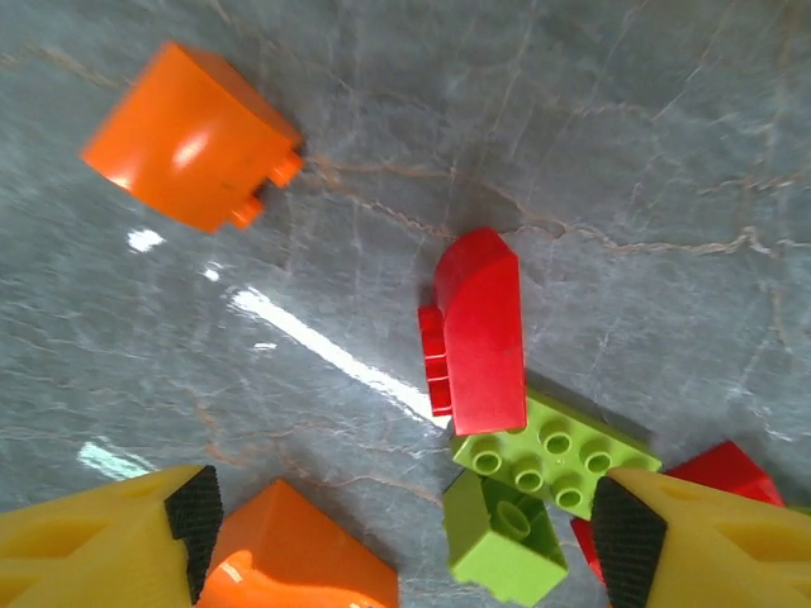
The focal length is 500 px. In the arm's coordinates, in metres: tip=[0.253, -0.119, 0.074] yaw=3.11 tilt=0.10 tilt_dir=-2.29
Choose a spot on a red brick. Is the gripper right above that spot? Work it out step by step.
Red brick: at (482, 336)
Spot straight below the gripper: (392, 340)
Gap right in the image ≈ 0.021 m
Gap up in the image ≈ 0.016 m
Image right, in the arm's axes = (cos(yaw), sin(yaw)) = (cos(3.11), sin(3.11)) = (-1.000, 0.032)
Image up, in the arm's axes = (-sin(yaw), cos(yaw)) = (-0.032, -1.000)
Move = gap right × image right + gap up × image up = 0.021 × (-1.000, 0.032) + 0.016 × (-0.032, -1.000) = (-0.022, -0.015) m
Goal = tip + move = (0.253, -0.119) + (-0.022, -0.015) = (0.231, -0.134) m
Distance to move = √((-0.022)² + (-0.015)²) = 0.027 m
Lined up (within 0.02 m)? 0.027 ≥ 0.02, so no
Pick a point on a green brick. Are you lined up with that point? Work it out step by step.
Green brick: at (554, 452)
Spot straight below the gripper: (392, 340)
Gap right in the image ≈ 0.048 m
Gap up in the image ≈ -0.033 m
Image right, in the arm's axes = (cos(yaw), sin(yaw)) = (cos(3.11), sin(3.11)) = (-1.000, 0.032)
Image up, in the arm's axes = (-sin(yaw), cos(yaw)) = (-0.032, -1.000)
Move = gap right × image right + gap up × image up = 0.048 × (-1.000, 0.032) + (-0.033) × (-0.032, -1.000) = (-0.047, 0.035) m
Goal = tip + move = (0.253, -0.119) + (-0.047, 0.035) = (0.206, -0.084) m
Distance to move = √((-0.047)² + 0.035²) = 0.059 m
Lined up (within 0.02 m)? 0.059 ≥ 0.02, so no
